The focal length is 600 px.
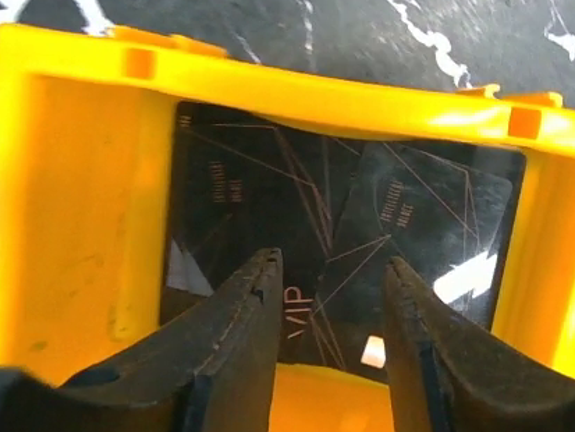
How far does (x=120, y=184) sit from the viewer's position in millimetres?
211

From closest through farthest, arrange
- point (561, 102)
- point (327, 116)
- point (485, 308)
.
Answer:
point (327, 116) → point (561, 102) → point (485, 308)

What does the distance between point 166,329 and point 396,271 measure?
0.05 m

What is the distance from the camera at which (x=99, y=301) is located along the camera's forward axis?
0.21 m

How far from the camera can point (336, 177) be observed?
8.34 inches

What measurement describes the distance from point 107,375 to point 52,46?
3.50 inches

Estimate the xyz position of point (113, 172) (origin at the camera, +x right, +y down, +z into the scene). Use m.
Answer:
(-0.057, -0.015, 0.203)

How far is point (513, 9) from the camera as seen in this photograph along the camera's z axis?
19.6 cm

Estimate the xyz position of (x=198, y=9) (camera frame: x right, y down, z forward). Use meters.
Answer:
(-0.030, -0.071, 0.208)

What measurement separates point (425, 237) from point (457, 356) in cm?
13.4

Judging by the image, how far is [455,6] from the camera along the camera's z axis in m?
0.20

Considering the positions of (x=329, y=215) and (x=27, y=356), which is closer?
(x=27, y=356)

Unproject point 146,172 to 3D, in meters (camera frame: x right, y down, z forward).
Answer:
(-0.050, -0.016, 0.220)

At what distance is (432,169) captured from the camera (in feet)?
0.68

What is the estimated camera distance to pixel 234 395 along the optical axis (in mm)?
83

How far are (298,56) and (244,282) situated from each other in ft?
0.36

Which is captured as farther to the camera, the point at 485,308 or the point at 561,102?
the point at 485,308

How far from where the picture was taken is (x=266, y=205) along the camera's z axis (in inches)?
8.57

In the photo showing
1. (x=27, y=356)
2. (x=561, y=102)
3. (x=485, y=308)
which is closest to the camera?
(x=27, y=356)

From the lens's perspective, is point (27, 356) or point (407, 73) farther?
point (407, 73)

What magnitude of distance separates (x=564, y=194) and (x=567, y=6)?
65 mm

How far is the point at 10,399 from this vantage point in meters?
0.03

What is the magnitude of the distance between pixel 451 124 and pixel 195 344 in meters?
0.08
